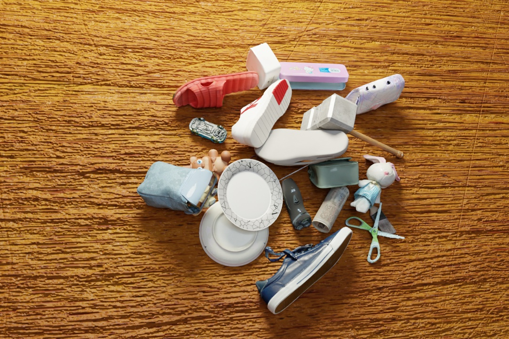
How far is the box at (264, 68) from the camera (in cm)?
125.1
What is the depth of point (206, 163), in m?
1.113
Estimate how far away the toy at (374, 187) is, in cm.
120.0
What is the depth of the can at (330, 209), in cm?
117.8
